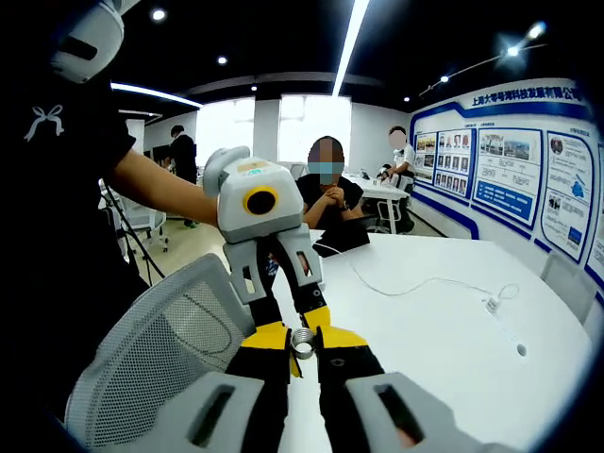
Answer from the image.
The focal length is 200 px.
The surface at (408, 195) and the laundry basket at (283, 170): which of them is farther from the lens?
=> I don't see any laundry basket in this image.
